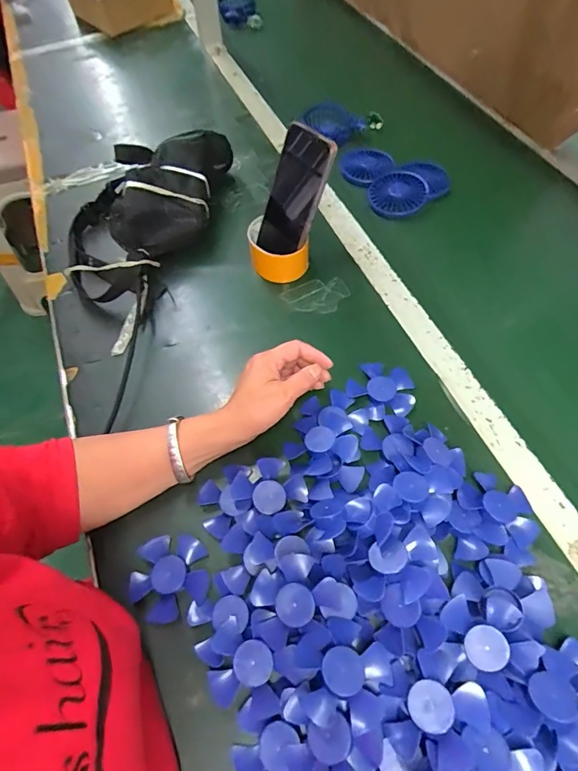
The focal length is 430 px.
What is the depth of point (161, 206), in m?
0.595
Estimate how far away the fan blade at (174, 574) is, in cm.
39.6
